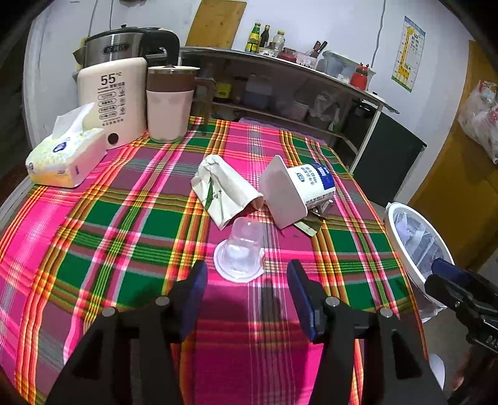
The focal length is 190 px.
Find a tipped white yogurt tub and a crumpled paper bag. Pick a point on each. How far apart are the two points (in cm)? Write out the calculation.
Tipped white yogurt tub: at (296, 190), depth ≈ 16.1 cm
Crumpled paper bag: at (224, 190), depth ≈ 19.5 cm
Offset in the image plane ≈ 6.5 cm
Depth offset = 19.5 - 16.1 = 3.4 cm
Total distance = √(offset in the image plane² + depth offset²) = √(6.5² + 3.4²) = 7.3 cm
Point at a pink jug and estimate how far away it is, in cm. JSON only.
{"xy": [170, 103], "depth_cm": 24.9}
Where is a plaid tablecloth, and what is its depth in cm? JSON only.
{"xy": [124, 224], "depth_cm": 16.6}
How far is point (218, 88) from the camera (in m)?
0.952
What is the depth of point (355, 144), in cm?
96.1
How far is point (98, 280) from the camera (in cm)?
12.0
